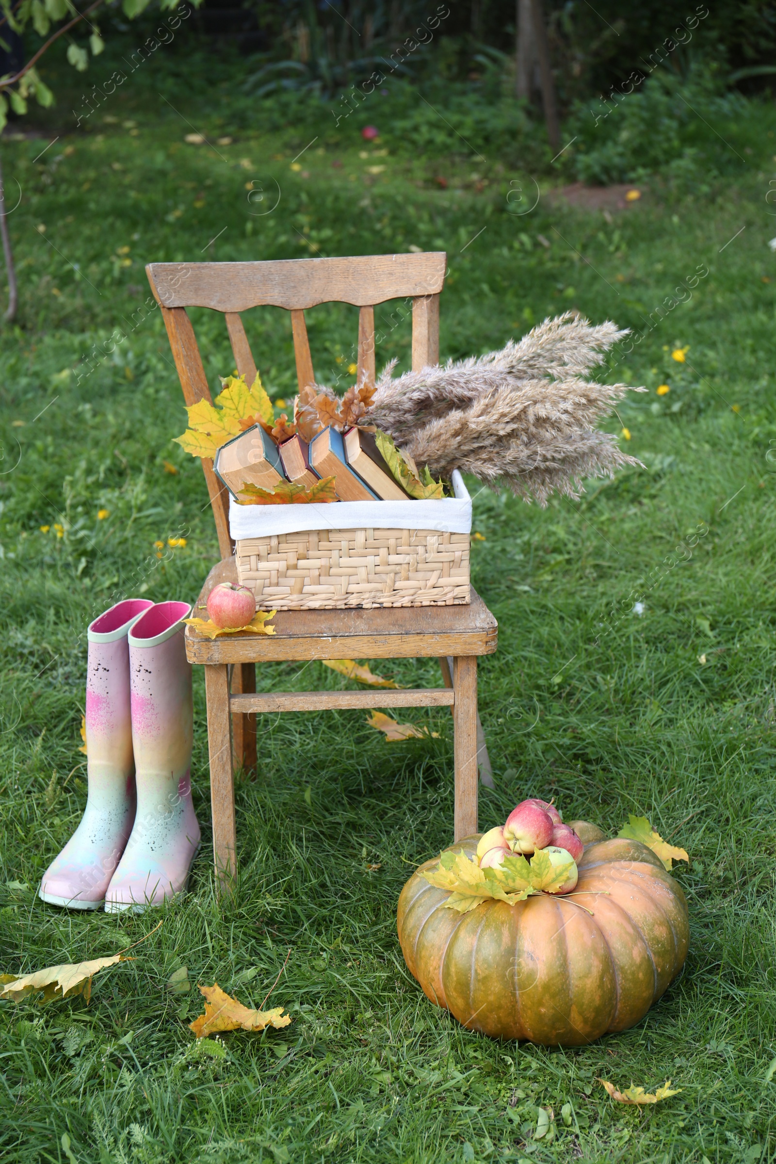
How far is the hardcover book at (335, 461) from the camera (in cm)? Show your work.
Opposite edges: (325, 428), (368, 500)
True size: about 10.8 cm
Size in the image = sqrt((368 - 325)^2 + (500 - 428)^2) = 84 px
Focal length: about 2640 px
Depth = focal length * true size / size in the image = 2640 * 10.8 / 84 = 339.4 cm
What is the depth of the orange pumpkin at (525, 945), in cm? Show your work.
Opposite edges: (398, 936), (690, 936)
True size: about 36.3 cm
Size in the image = 690 - 398 = 292 px
Depth = focal length * true size / size in the image = 2640 * 36.3 / 292 = 328.2 cm
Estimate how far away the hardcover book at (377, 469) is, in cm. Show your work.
Opposite edges: (351, 428), (391, 499)
True size: about 10.6 cm
Size in the image = sqrt((391 - 351)^2 + (499 - 428)^2) = 81 px
Depth = focal length * true size / size in the image = 2640 * 10.6 / 81 = 345.5 cm
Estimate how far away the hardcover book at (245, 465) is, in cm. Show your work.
Opposite edges: (224, 483), (276, 446)
True size: about 8.3 cm
Size in the image = sqrt((276 - 224)^2 + (483 - 446)^2) = 64 px
Depth = focal length * true size / size in the image = 2640 * 8.3 / 64 = 342.4 cm
